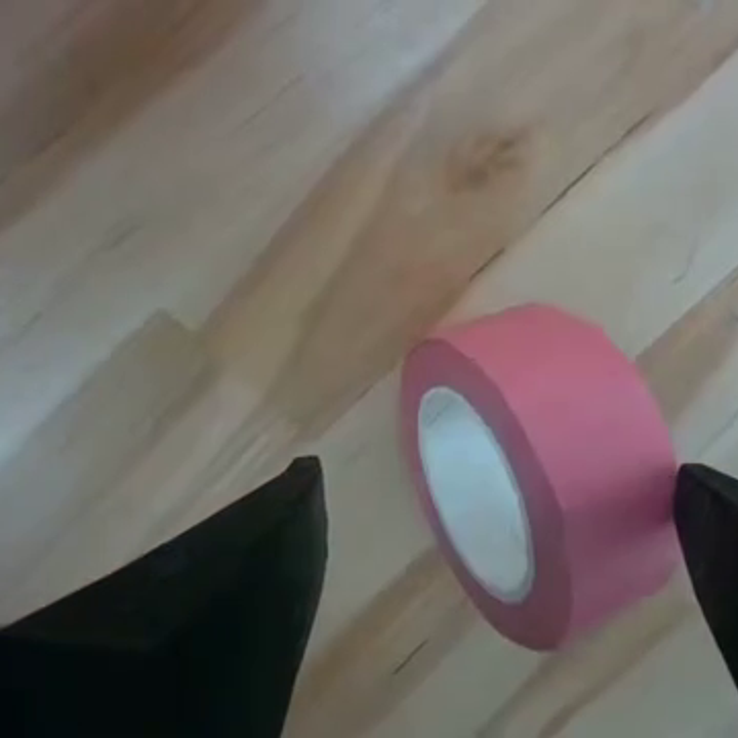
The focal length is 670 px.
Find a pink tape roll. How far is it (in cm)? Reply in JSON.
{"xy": [536, 437], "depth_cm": 10.0}
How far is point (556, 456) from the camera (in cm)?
10.0
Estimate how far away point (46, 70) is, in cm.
10.6
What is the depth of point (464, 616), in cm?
17.8
